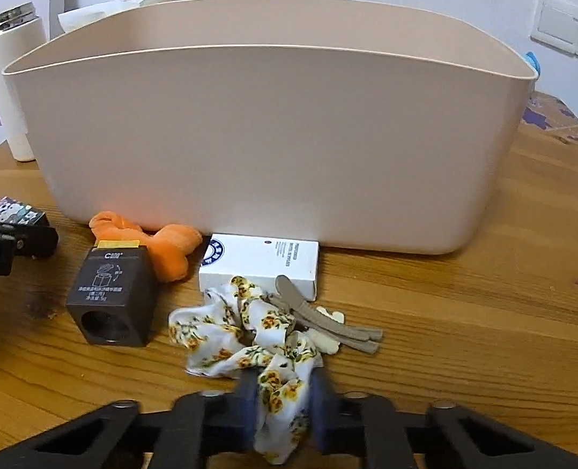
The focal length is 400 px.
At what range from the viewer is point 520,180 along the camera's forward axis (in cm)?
30.3

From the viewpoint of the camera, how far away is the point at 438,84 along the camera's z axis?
0.472 feet

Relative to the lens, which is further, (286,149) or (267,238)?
(267,238)

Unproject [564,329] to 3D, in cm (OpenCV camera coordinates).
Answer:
(15.8, 4.9, 18.4)

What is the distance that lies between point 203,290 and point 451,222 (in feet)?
0.434

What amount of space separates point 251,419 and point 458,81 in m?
0.141

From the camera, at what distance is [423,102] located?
5.93 inches

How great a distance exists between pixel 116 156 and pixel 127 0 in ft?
1.422

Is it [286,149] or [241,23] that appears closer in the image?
[286,149]

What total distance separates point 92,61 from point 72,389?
0.150 meters

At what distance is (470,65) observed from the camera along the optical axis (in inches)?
10.03

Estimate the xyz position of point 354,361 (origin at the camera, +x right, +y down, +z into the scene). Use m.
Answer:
(0.029, 0.057, 0.172)

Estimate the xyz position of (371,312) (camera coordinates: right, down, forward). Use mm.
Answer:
(41, 38, 194)

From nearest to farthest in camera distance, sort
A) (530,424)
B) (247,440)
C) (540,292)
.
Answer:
(247,440) < (530,424) < (540,292)

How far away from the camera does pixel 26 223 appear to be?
0.671 ft

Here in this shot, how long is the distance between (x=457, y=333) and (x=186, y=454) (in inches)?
6.27

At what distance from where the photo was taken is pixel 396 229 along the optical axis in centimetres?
20.2

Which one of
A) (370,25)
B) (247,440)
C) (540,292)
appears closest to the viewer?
(247,440)

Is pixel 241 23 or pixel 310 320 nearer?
pixel 310 320

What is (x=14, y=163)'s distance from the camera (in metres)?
0.330

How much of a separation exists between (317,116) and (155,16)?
0.248 metres

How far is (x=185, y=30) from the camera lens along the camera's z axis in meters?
0.321

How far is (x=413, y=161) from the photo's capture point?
172 mm
